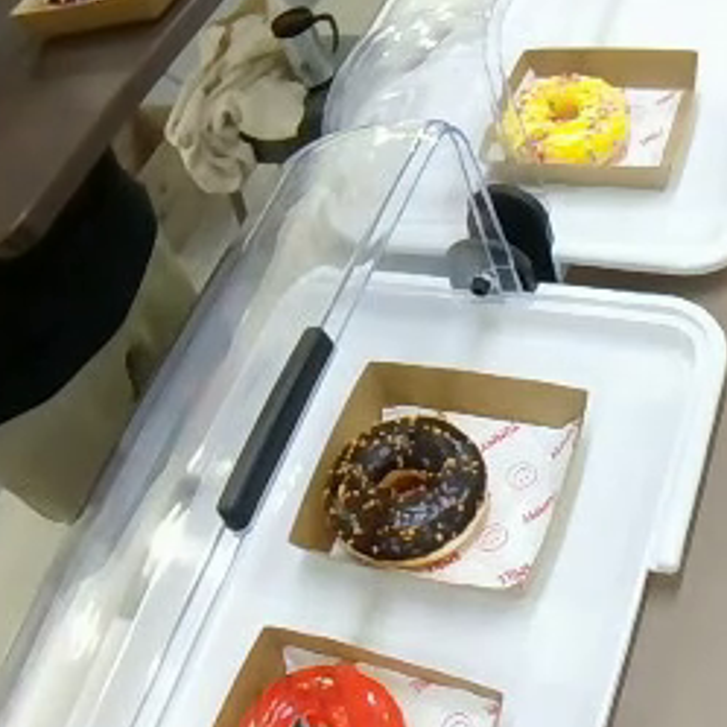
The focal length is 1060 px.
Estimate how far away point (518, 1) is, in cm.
88.2
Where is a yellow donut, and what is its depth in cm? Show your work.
Pixel: (567, 118)
Opposite edges: (503, 121), (626, 121)
Size in pixels = 626 - 503 = 123 px
Real size: about 8.8 cm
Depth = focal length * real size / size in pixels = 1060 * 8.8 / 123 = 75.8 cm
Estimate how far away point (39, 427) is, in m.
0.859
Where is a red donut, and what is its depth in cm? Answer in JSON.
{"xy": [354, 716], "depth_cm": 50.5}
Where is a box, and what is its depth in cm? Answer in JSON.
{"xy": [127, 7], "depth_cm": 58.7}
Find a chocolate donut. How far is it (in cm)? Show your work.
Pixel: (407, 489)
Opposite edges: (328, 490), (486, 490)
Size in pixels = 486 - 328 = 158 px
Real size: about 9.0 cm
Depth = focal length * real size / size in pixels = 1060 * 9.0 / 158 = 60.4 cm
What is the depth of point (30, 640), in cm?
41.1
